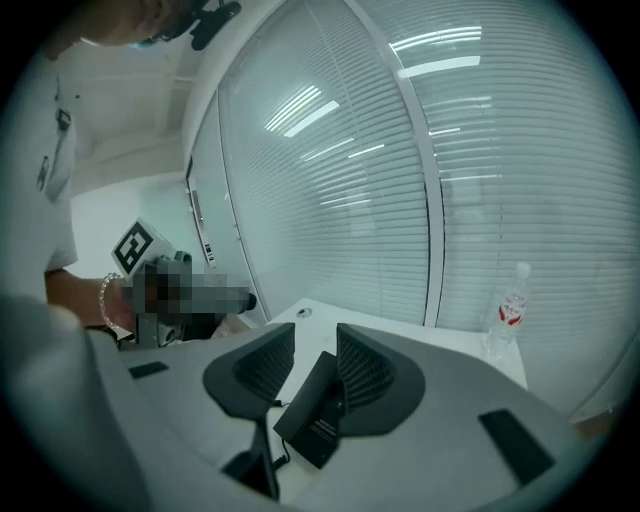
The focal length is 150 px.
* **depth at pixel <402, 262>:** 0.43 m
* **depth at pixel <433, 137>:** 0.27 m
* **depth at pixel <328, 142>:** 0.44 m
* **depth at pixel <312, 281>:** 0.69 m
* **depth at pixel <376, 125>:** 0.34 m
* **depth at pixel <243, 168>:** 0.76 m
